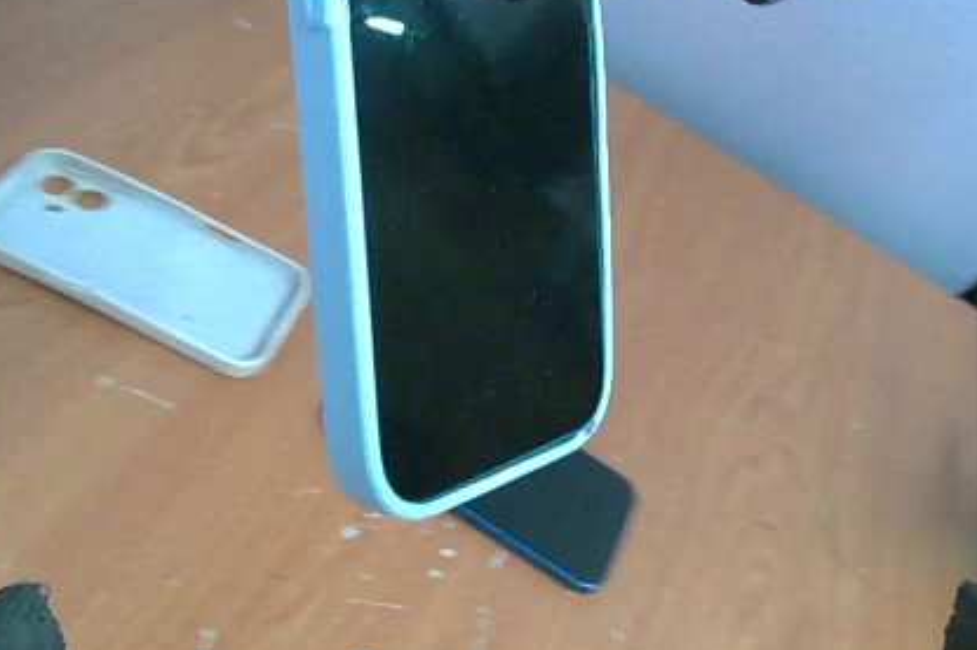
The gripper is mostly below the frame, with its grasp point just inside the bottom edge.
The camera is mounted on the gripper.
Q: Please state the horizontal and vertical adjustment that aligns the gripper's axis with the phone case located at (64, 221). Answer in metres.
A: 0.208 metres left, then 0.074 metres down
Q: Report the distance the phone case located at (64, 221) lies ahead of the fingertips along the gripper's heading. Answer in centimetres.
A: 34.1 centimetres
